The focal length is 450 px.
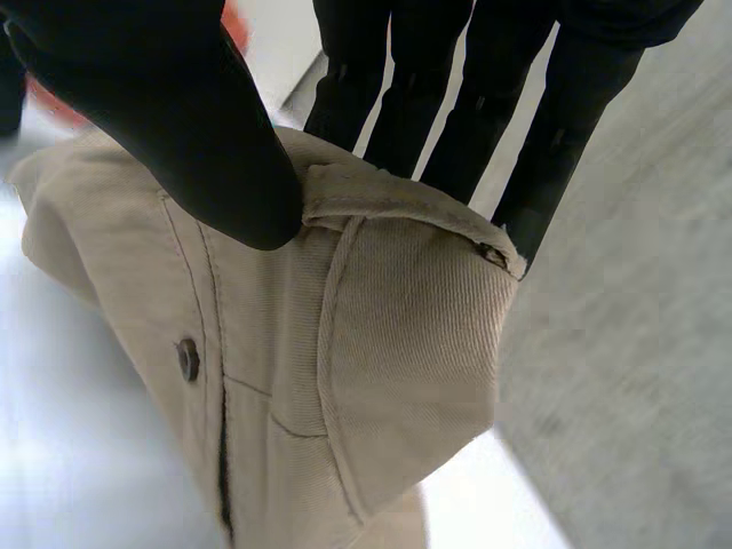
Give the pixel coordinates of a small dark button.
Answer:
(185, 358)

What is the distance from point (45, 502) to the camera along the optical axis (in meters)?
0.237

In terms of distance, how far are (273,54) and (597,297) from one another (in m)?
0.682

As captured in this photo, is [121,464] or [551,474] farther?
[551,474]

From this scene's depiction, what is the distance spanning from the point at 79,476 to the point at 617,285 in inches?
22.47

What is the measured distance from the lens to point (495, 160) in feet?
2.165

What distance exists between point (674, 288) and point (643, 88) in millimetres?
246

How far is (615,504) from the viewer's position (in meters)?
0.538

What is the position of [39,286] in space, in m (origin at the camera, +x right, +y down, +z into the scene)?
(-0.227, 0.011, 0.315)

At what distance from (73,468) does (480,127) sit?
0.925 ft

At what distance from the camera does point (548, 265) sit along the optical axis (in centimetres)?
60.5

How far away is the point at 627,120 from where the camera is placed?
0.556 meters

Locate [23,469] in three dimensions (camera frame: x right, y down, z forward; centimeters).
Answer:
(-18.2, 10.7, 24.0)

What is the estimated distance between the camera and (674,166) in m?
0.522

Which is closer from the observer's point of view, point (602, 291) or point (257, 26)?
point (602, 291)

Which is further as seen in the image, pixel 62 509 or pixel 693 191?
pixel 693 191

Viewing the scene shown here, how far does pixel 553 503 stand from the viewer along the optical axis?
0.580 m

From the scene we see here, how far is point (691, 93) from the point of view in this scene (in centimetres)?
51.5
